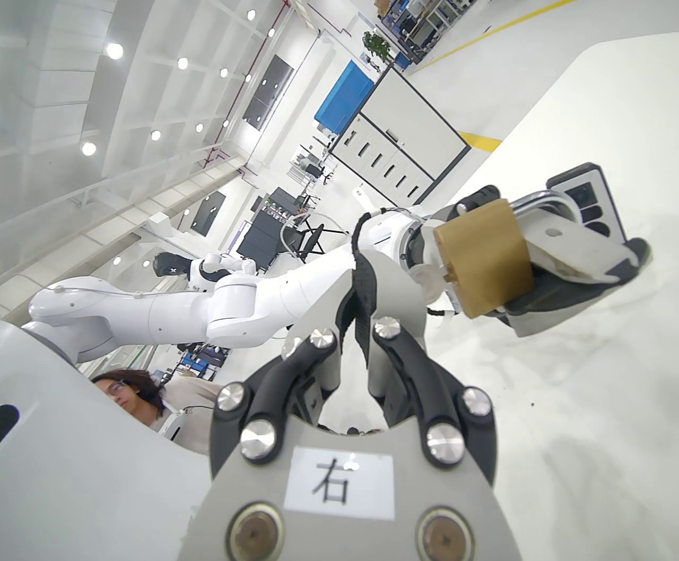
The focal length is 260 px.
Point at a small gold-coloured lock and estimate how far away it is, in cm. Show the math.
Pixel: (481, 246)
Endpoints: (465, 214), (505, 303)
Span in pixels = sqrt((505 - 465)**2 + (303 - 214)**2) = 98 px
Actual span ~ 4.4 cm
Depth = focal length * actual span / span in pixels = 260 * 4.4 / 98 = 11.7 cm
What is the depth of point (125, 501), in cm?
23.9
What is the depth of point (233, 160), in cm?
628.4
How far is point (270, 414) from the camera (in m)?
0.062
